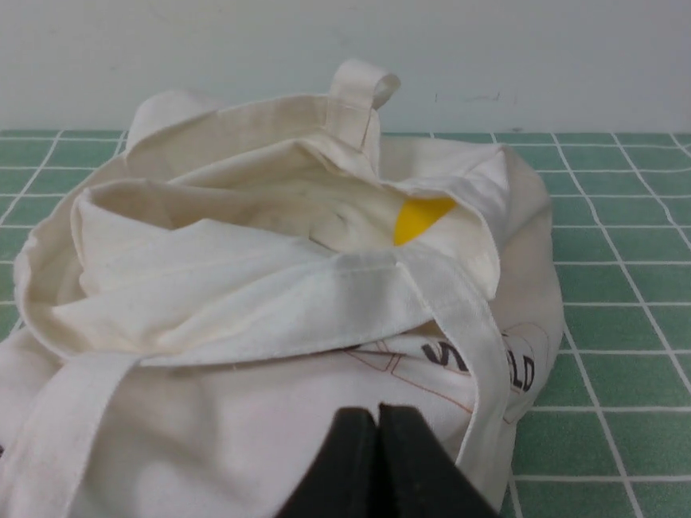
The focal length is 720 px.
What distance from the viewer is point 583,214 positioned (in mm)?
482

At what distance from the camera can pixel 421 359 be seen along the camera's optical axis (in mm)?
274

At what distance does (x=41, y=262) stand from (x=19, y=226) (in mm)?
149

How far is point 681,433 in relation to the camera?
325 mm

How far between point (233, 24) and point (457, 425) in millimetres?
384

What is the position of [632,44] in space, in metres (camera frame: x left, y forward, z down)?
(-0.217, 0.553, -0.163)

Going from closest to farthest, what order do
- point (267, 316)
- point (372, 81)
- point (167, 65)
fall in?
point (267, 316), point (372, 81), point (167, 65)

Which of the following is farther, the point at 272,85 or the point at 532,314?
the point at 272,85

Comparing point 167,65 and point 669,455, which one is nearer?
point 669,455

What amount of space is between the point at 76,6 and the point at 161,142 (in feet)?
0.747

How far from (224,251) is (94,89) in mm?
329

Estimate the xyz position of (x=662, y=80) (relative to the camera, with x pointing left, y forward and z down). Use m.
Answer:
(-0.248, 0.571, -0.140)

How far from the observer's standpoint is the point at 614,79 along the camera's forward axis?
571mm

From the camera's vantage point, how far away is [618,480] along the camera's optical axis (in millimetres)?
301

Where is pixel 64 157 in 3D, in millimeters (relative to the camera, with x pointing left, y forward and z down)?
(211, 544, -77)

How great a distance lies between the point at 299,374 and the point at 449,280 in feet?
0.233

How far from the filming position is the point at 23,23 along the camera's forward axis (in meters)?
0.537

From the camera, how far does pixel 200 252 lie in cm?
29.4

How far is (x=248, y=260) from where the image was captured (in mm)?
286

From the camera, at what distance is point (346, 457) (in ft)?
0.290

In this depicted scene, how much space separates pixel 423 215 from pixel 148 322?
0.135 meters

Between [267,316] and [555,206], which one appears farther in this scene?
[555,206]

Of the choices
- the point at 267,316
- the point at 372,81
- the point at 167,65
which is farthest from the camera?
the point at 167,65
